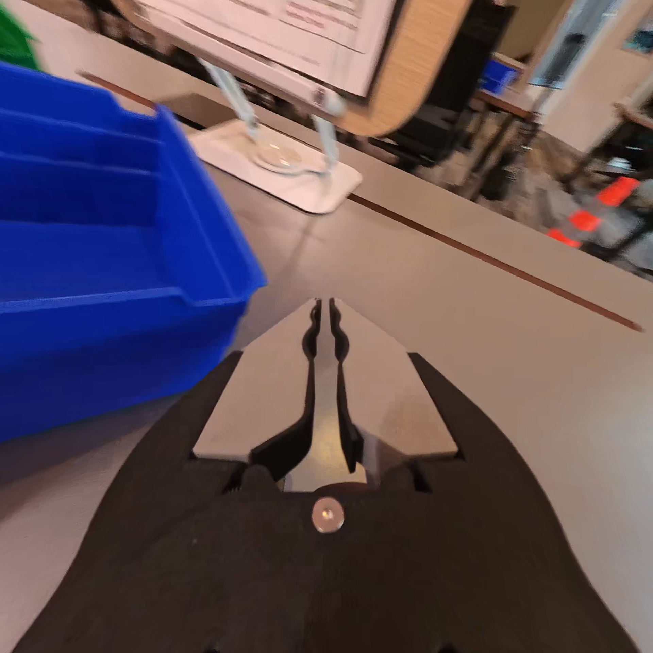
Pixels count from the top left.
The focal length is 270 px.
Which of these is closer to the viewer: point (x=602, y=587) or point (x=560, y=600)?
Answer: point (x=560, y=600)
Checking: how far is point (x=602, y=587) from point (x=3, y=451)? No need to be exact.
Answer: 15 inches
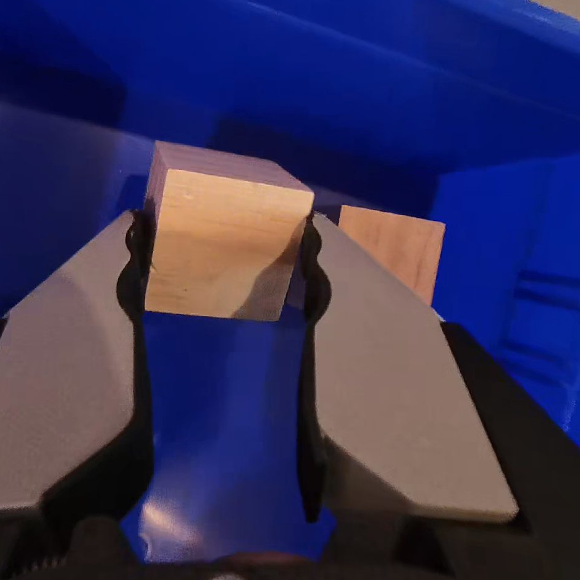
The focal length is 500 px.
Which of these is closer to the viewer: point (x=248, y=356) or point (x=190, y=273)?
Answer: point (x=190, y=273)
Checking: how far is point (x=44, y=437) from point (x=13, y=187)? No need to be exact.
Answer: 5 inches
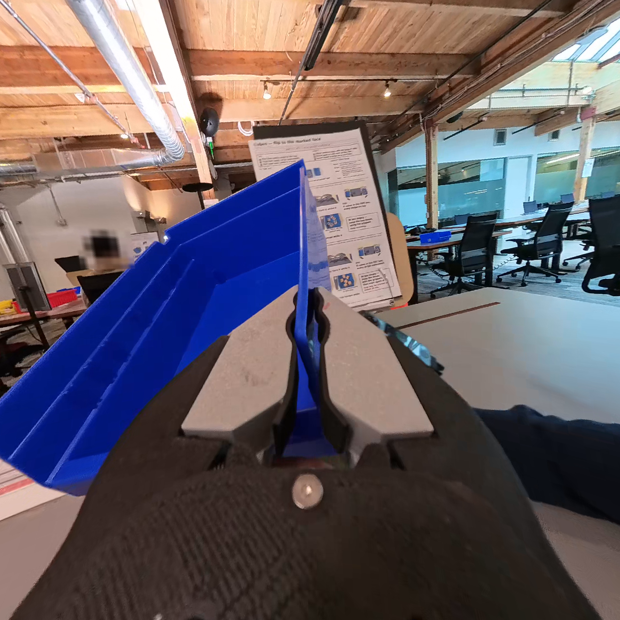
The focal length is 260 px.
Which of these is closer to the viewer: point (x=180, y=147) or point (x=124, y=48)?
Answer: point (x=124, y=48)
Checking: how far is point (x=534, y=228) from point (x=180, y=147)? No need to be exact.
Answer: 224 inches
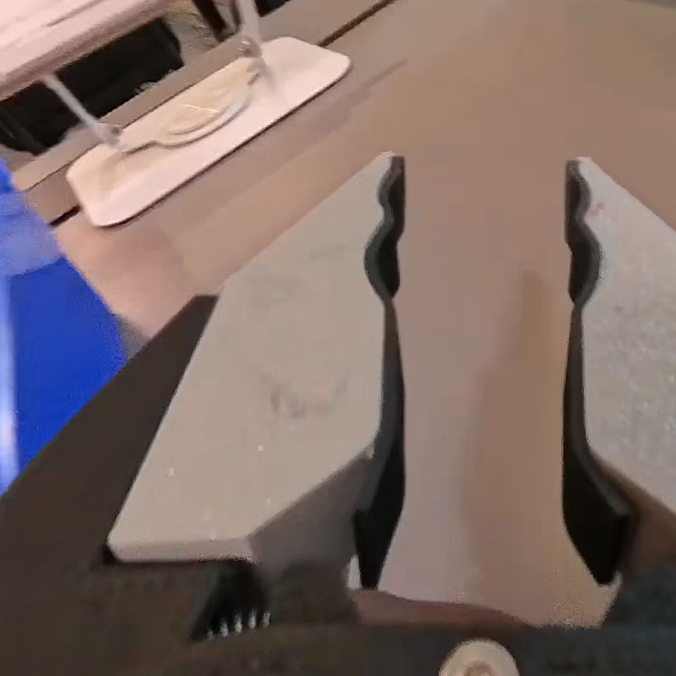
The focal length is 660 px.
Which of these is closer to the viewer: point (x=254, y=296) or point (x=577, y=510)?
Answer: point (x=577, y=510)
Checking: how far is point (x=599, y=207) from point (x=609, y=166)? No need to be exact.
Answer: 9 inches
